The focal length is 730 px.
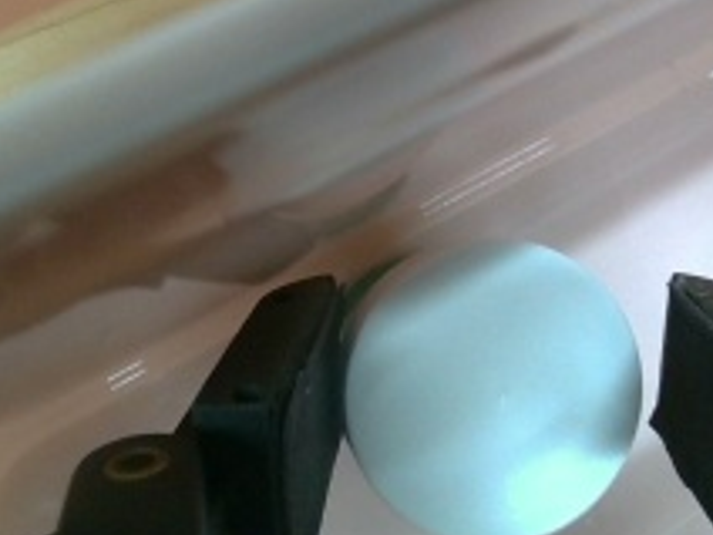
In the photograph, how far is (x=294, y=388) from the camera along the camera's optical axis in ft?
0.252

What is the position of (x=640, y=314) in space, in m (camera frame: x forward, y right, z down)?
(0.152, 0.061, 0.010)

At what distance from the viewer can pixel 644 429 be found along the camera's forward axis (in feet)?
0.492

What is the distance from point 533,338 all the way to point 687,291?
29mm

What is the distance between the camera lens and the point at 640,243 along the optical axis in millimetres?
152

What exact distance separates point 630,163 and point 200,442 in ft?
0.379

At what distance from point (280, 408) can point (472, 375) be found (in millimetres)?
21

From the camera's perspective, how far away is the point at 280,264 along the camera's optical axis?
0.467 feet

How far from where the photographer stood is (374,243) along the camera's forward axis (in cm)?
14.5

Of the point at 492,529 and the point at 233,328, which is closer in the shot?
the point at 492,529

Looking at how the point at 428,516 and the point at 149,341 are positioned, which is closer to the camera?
the point at 428,516

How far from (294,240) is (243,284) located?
1.3cm

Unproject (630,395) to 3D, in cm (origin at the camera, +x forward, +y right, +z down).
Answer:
(7.9, 3.1, 1.4)

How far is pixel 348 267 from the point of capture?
14.4cm

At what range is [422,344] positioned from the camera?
0.079m

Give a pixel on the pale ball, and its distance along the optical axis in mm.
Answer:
(492, 395), 78 mm

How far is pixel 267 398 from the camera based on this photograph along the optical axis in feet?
0.242

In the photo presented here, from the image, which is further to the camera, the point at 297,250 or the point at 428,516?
the point at 297,250
